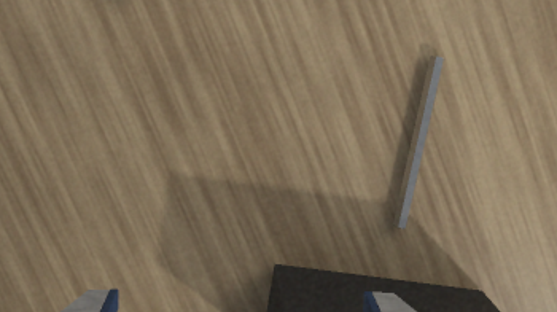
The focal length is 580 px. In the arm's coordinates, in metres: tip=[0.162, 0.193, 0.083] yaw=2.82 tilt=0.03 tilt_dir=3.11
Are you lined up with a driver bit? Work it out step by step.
Driver bit: pixel (419, 140)
Where the gripper would land: (236, 208)
Gap right in the image ~ 0.074 m
Gap up in the image ~ 0.031 m
Image right, in the arm's axes = (cos(yaw), sin(yaw)) = (cos(2.82), sin(2.82)) = (-0.949, 0.316)
Image up, in the arm's axes = (-sin(yaw), cos(yaw)) = (-0.316, -0.949)
Move = gap right * image right + gap up * image up = 0.074 * (-0.949, 0.316) + 0.031 * (-0.316, -0.949) = (-0.080, -0.006) m
New position = tip + move = (0.162, 0.193) + (-0.080, -0.006) = (0.082, 0.187) m
Length of the move = sqrt((-0.080)**2 + (-0.006)**2) = 0.080 m
Lined up (within 0.02 m)? 0.080 >= 0.02, so no
